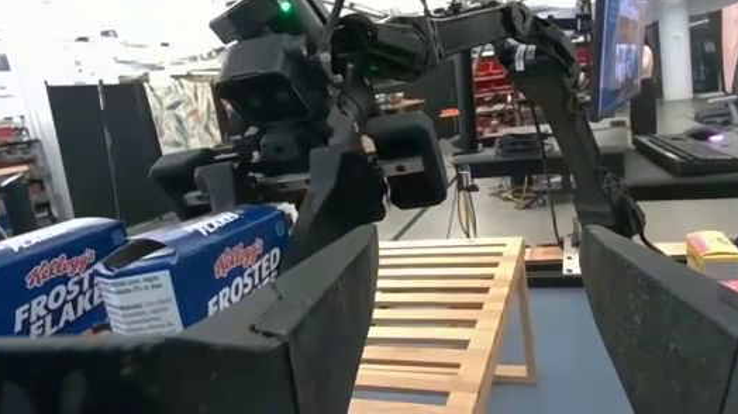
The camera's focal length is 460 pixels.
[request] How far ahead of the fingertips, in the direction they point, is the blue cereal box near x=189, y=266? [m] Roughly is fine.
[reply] Estimated 0.06 metres.
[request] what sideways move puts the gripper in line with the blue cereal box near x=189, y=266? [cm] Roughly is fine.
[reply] 11 centimetres left.
